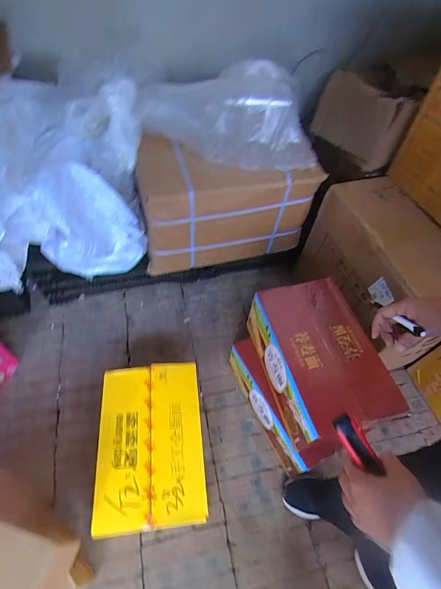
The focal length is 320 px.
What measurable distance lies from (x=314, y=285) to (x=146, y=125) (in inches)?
24.68

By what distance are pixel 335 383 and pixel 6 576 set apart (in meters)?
0.71

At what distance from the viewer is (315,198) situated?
3.377 feet

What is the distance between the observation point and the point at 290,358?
0.78 metres

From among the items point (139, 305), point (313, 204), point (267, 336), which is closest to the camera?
point (267, 336)

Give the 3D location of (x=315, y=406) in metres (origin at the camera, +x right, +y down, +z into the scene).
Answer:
(0.211, 0.248, 0.714)

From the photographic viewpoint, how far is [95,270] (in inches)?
39.25

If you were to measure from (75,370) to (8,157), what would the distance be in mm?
660

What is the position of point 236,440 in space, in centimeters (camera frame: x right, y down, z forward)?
(4.8, 45.4, 100.3)

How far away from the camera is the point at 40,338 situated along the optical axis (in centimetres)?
112.7

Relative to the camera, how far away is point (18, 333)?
43.12 inches

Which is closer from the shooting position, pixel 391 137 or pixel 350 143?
pixel 391 137

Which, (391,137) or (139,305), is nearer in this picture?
(391,137)

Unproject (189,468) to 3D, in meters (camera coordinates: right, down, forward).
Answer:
(-0.080, 0.442, 0.823)

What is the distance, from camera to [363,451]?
0.38m

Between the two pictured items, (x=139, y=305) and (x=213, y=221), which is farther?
(x=139, y=305)

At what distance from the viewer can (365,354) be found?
796 mm

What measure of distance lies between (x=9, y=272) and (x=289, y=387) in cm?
78.7

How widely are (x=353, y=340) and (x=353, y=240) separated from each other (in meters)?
0.29

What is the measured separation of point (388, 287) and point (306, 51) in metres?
0.83

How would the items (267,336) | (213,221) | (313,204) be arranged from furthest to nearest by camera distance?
(313,204) > (213,221) > (267,336)

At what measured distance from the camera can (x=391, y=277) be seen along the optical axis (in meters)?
0.87

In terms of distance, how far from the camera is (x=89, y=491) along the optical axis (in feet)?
3.03
